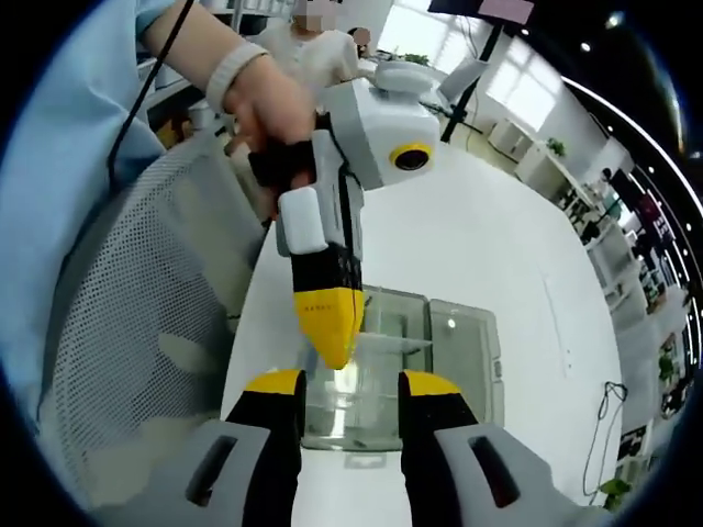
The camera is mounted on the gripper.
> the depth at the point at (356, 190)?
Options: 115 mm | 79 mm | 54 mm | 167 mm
167 mm
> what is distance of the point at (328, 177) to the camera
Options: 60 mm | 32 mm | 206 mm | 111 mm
111 mm
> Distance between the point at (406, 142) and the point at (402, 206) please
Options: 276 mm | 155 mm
276 mm
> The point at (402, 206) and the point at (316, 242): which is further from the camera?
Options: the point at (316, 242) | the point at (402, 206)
the point at (402, 206)
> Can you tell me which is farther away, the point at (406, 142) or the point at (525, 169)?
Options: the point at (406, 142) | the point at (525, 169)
the point at (525, 169)
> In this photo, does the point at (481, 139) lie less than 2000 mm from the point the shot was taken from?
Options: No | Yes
No
